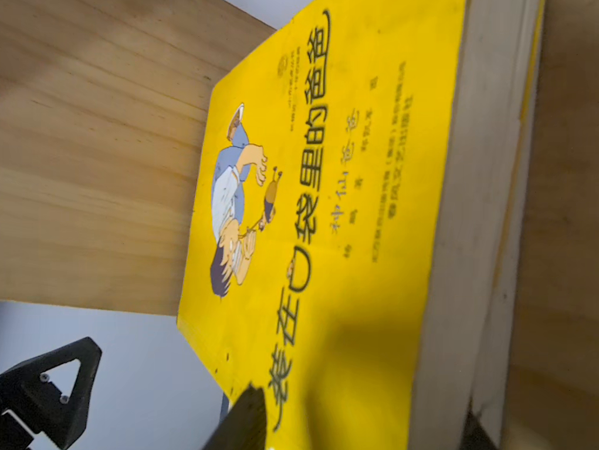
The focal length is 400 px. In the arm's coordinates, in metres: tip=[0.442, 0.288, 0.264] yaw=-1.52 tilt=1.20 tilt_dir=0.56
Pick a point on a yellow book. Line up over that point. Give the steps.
Yellow book: at (328, 210)
Spot straight below the gripper: (343, 410)
Offset right in the image ≈ 0.005 m (measured in the arm's xy plane; from this camera angle, the point appears left of the landing spot)
Offset up in the image ≈ 0.044 m
Image right, in the arm's axes = (cos(yaw), sin(yaw)) = (cos(-1.52), sin(-1.52)) = (0.051, -0.999)
Image up, in the arm's axes = (-sin(yaw), cos(yaw)) = (0.999, 0.051)
Move = offset right × image right + offset up × image up = 0.005 × (0.051, -0.999) + 0.044 × (0.999, 0.051) = (0.044, -0.003) m
Goal = tip + move = (0.442, 0.288) + (0.044, -0.003) = (0.486, 0.285) m
Distance to move = √(0.044² + (-0.003)²) = 0.044 m
Already lined up (within 0.02 m)? 0.044 ≥ 0.02, so no
